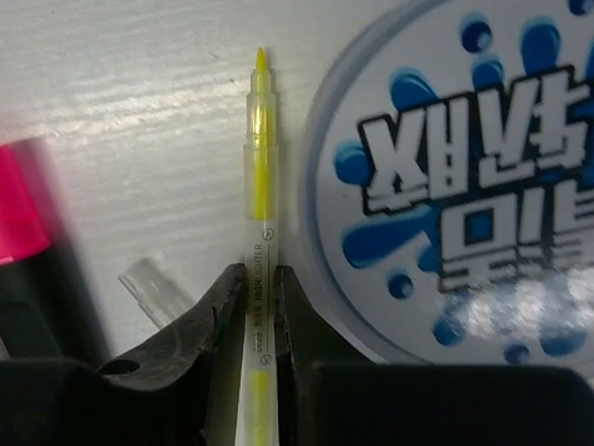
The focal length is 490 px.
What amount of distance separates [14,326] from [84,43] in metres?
0.087

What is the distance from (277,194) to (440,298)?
7.2cm

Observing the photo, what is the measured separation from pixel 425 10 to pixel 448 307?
0.043 metres

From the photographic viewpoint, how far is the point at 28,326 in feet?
0.477

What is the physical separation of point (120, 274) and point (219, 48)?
0.249ft

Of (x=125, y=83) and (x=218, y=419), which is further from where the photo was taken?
(x=125, y=83)

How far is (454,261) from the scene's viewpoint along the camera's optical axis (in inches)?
2.90

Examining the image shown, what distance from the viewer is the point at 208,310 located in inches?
4.11

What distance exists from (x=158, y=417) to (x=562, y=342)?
0.061 metres

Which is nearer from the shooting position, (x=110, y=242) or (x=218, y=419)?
(x=218, y=419)

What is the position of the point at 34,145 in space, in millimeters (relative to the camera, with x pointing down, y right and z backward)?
(-23, -79, -143)

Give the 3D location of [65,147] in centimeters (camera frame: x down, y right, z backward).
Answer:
(-2.3, -6.9, -14.3)

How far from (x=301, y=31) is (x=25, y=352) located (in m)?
0.126

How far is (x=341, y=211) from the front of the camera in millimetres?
72

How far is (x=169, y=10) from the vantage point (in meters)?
0.130

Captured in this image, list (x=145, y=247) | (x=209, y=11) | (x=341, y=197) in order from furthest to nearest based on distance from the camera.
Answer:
(x=145, y=247) > (x=209, y=11) > (x=341, y=197)

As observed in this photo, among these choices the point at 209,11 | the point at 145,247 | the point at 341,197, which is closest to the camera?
the point at 341,197

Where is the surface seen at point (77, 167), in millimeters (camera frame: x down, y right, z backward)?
(-17, -66, -144)

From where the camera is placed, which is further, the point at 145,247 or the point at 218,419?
the point at 145,247

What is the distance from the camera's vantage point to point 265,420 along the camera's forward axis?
165mm

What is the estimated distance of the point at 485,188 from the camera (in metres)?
0.070

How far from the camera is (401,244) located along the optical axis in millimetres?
73

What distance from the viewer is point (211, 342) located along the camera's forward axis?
0.087m
